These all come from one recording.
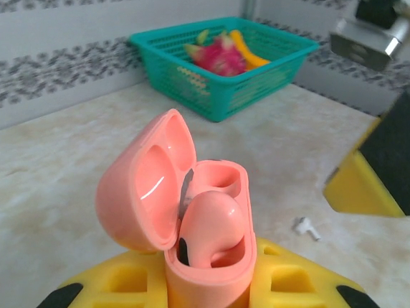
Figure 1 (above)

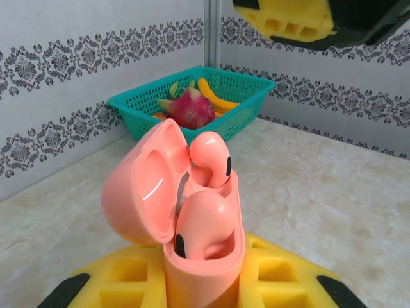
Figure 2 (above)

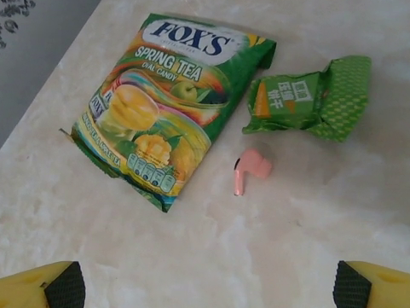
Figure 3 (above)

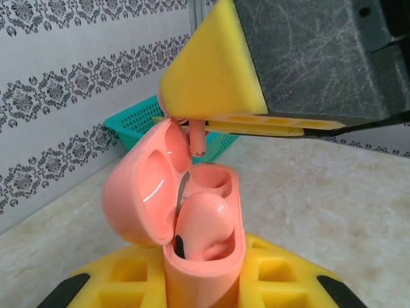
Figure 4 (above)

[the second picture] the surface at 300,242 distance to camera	37.1 cm
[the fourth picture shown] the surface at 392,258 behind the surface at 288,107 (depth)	28.5 cm
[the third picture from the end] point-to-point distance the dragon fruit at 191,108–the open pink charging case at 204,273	51.5 cm
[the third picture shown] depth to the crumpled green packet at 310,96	20.5 cm
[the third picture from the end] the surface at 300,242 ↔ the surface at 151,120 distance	32.4 cm
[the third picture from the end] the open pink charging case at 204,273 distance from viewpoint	5.7 cm
